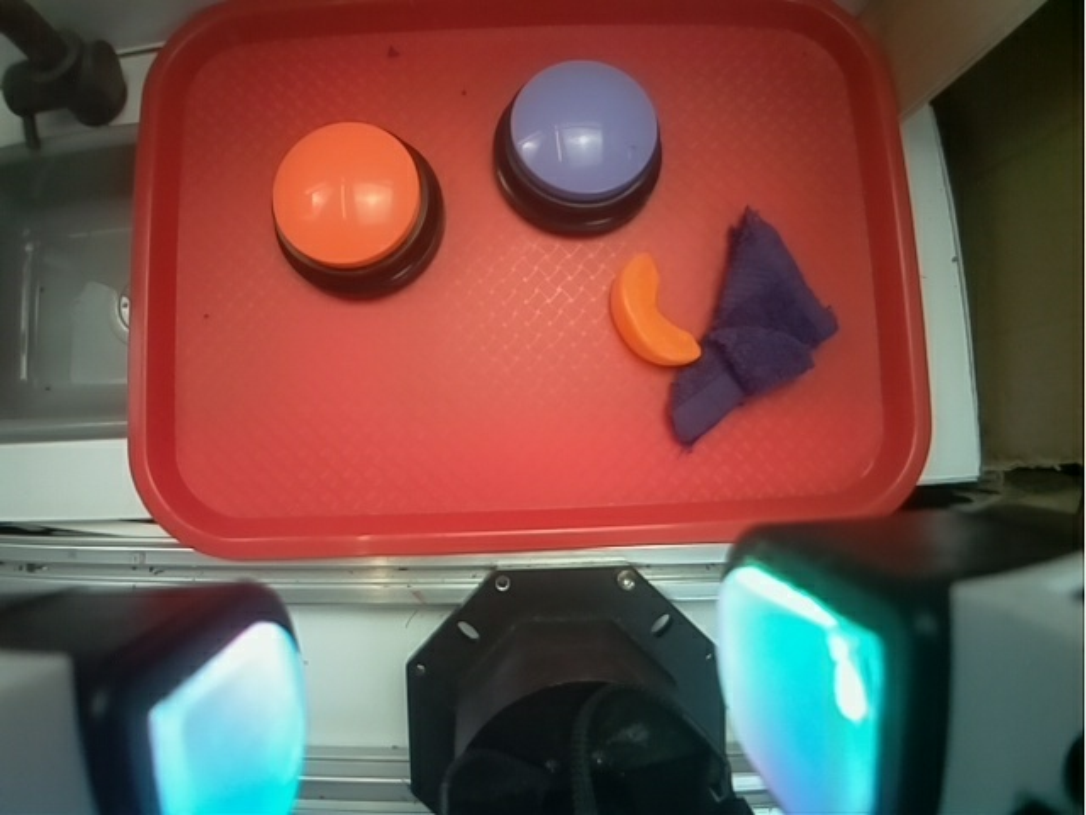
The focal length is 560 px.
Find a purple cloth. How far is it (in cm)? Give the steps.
Location: (750, 328)
Edges: (709, 324), (814, 364)
Size in the image = √((814 − 709)² + (364 − 324)²) = 112 px
Real size ≈ 5.5 cm
Distance from the camera = focal length × real size ÷ size in the image = 560 × 5.5 ÷ 112 = 27.5 cm
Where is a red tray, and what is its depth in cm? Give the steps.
Location: (511, 493)
Edges: (133, 279), (917, 279)
Size in the image = 917 − 133 = 784 px
Real size ≈ 41.4 cm
Distance from the camera = focal length × real size ÷ size in the image = 560 × 41.4 ÷ 784 = 29.6 cm
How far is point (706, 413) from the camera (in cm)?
27.9
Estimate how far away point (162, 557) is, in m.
0.288
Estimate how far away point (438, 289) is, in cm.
29.0
